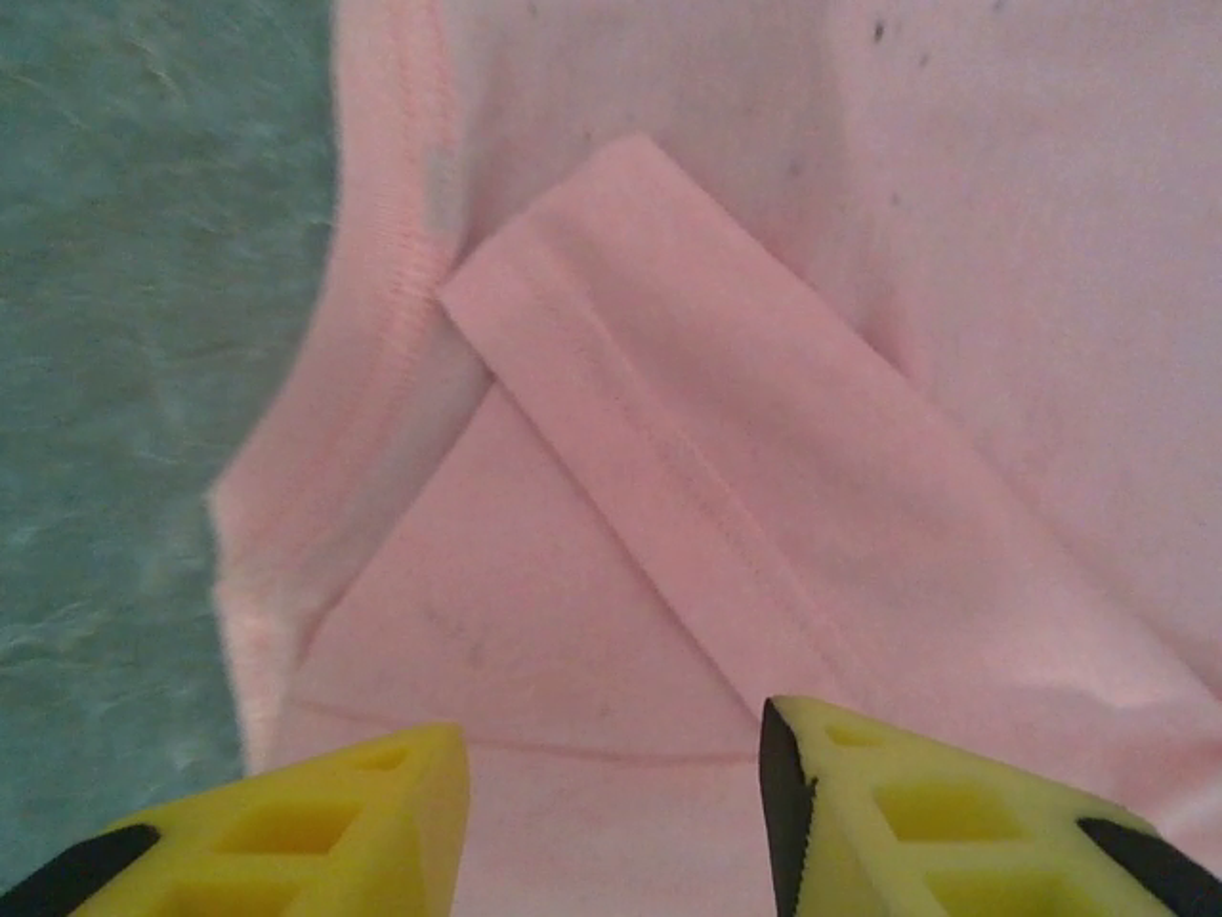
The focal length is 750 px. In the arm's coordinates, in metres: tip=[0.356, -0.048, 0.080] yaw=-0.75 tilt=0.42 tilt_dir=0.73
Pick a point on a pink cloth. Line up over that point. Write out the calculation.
Pink cloth: at (587, 486)
Where the gripper would land: (603, 615)
Offset right in the image ≈ -0.003 m
Offset up in the image ≈ 0.028 m
Image right, in the arm's axes = (cos(yaw), sin(yaw)) = (cos(-0.75), sin(-0.75)) = (0.732, -0.682)
Image up, in the arm's axes = (-sin(yaw), cos(yaw)) = (0.682, 0.732)
Move = offset right * image right + offset up * image up = -0.003 * (0.732, -0.682) + 0.028 * (0.682, 0.732) = (0.017, 0.023) m
Goal = tip + move = (0.356, -0.048) + (0.017, 0.023) = (0.373, -0.025) m
Distance to move = sqrt(0.017^2 + 0.023^2) = 0.029 m
Already lined up (within 0.02 m)? 0.029 >= 0.02, so no
